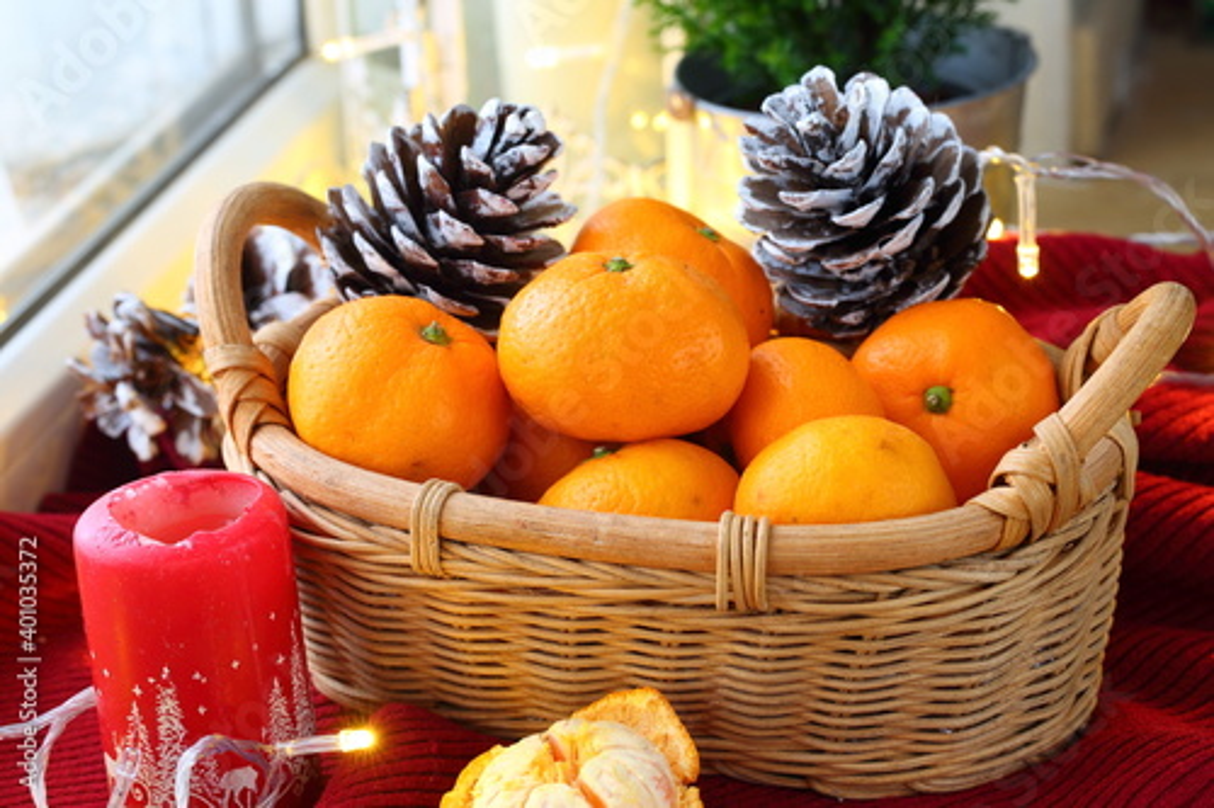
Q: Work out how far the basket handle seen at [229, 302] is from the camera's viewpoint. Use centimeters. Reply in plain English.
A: That's 58.9 centimeters.
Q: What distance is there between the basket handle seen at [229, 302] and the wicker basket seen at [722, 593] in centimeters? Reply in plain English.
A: Somewhere around 16.7 centimeters.
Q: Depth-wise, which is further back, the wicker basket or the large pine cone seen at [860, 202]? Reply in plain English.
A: The large pine cone is further away.
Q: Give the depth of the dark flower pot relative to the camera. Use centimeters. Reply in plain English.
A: Roughly 85.5 centimeters.
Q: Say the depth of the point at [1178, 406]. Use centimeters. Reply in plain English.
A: That's 67.2 centimeters.
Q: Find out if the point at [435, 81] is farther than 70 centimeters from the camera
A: yes
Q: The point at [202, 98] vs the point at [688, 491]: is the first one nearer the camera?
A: no
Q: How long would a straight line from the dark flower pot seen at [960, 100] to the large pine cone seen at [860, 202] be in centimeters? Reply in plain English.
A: About 26.0 centimeters apart.
